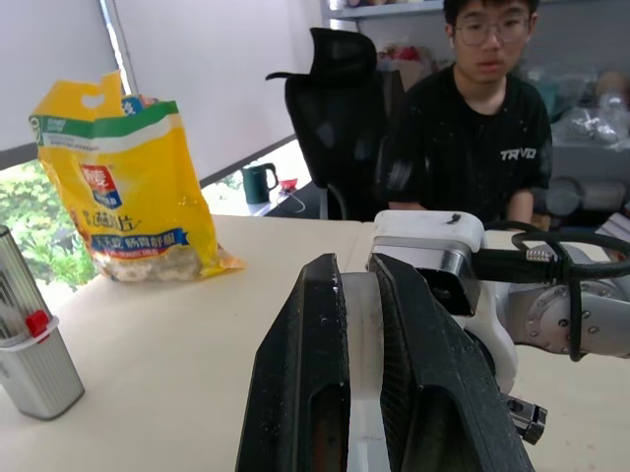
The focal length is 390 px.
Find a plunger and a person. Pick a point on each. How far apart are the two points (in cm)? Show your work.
Plunger: at (363, 384), depth ≈ 8.1 cm
Person: at (481, 109), depth ≈ 93.2 cm
Difference in the image plane ≈ 52.0 cm
Depth difference = 93.2 − 8.1 = 85.1 cm
Straight-line distance = √(difference in the image plane² + depth difference²) = √(52.0² + 85.1²) = 99.7 cm
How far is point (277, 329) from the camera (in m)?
0.073
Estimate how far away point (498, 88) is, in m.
0.915
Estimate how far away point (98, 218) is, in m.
0.534
